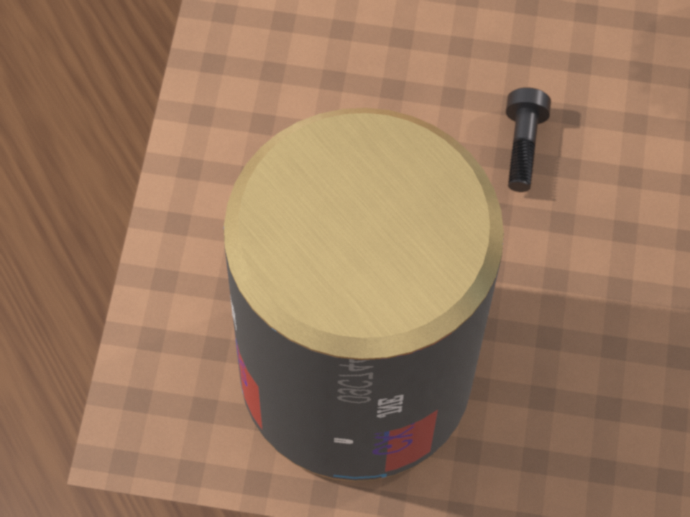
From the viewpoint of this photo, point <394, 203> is 0.441 meters away.
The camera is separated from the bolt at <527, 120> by 0.566 meters.
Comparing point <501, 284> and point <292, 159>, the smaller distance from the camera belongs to point <292, 159>.
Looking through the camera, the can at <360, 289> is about 0.430 meters away.
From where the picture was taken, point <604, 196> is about 0.567 meters away.
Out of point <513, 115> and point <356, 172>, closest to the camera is point <356, 172>.
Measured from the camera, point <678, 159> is 0.573 meters away.
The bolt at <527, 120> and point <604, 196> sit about 0.037 meters from each other.
